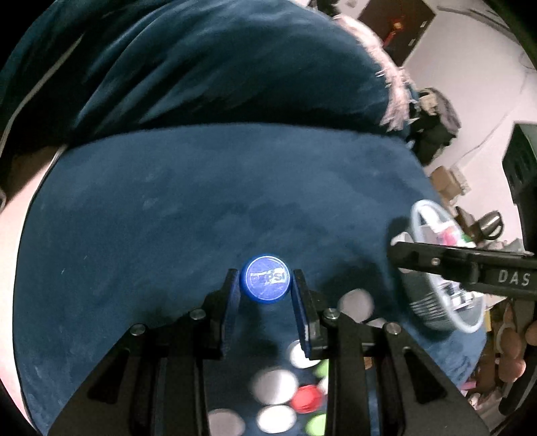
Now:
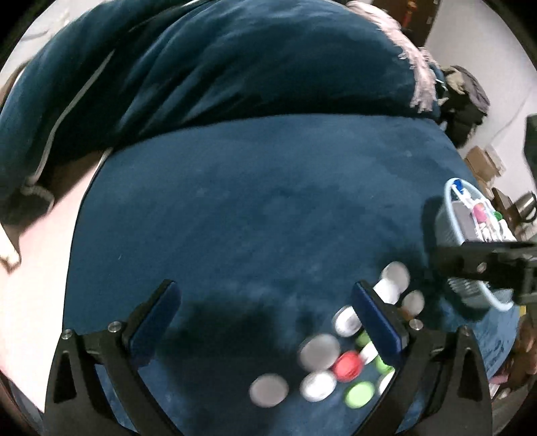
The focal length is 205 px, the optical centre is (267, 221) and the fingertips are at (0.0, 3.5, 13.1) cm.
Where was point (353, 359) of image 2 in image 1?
[311, 391]
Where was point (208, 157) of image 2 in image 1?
[161, 163]
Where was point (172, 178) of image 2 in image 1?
[120, 186]
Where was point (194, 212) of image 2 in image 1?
[139, 226]
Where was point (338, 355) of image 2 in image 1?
[295, 388]
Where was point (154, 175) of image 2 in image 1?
[102, 181]
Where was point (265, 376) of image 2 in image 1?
[216, 411]
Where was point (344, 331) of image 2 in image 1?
[302, 362]
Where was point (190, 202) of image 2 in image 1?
[136, 214]
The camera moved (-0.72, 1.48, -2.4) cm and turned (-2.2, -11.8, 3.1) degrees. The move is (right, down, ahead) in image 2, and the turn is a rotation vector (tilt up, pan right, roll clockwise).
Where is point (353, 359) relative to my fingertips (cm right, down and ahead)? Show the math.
In image 1: (311, 391)
Lens distortion: too large to triangulate
Depth by eye ≈ 15.2 cm
Right of the camera ≈ 8.3 cm
Down from the camera ≈ 13.3 cm
Offset = (right, down, depth) - fingertips = (8.3, 13.3, 15.2) - (0.0, 3.5, 13.1) = (8.3, 9.8, 2.1) cm
Would closing now pinch that exact spot? no
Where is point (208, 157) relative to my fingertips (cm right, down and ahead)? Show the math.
In image 1: (161, 163)
Lens distortion: too large to triangulate
Depth by eye ≈ 30.5 cm
Right of the camera ≈ -9.3 cm
Down from the camera ≈ -10.3 cm
Offset = (right, down, depth) - fingertips = (-9.3, -10.3, 30.5) - (0.0, 3.5, 13.1) = (-9.3, -13.8, 17.4) cm
Would closing now pinch that exact spot? no
